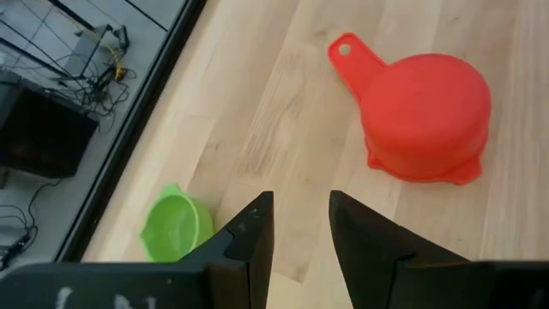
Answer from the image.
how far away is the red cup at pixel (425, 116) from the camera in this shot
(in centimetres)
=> 15 centimetres
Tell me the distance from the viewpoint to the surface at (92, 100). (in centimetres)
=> 222 centimetres
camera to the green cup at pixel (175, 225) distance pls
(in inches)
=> 9 inches
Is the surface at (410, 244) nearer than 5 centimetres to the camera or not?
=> no
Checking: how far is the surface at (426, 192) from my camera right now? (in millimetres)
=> 176 millimetres
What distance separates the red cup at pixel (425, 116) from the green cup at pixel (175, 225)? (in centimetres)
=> 20 centimetres
